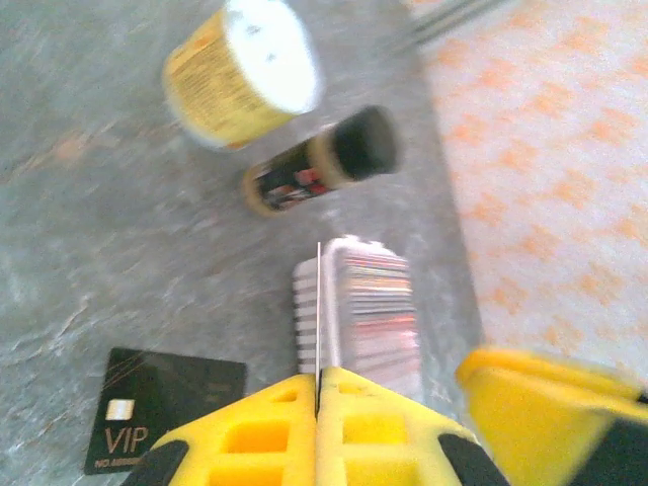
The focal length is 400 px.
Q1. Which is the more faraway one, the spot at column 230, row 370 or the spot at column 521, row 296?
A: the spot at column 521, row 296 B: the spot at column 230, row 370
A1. A: the spot at column 521, row 296

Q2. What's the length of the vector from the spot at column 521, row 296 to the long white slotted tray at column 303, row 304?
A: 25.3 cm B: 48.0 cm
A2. B: 48.0 cm

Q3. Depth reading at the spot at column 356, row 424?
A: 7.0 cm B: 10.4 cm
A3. A: 7.0 cm

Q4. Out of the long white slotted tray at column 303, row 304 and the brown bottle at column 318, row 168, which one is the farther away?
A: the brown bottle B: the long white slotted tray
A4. B: the long white slotted tray

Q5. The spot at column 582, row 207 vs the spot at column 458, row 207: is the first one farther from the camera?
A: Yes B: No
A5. B: No

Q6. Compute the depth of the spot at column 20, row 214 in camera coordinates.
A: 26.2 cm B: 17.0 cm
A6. B: 17.0 cm

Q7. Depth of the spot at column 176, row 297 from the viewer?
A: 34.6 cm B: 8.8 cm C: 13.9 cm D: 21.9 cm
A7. D: 21.9 cm

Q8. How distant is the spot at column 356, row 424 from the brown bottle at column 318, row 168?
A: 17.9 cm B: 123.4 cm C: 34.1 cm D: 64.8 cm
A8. A: 17.9 cm

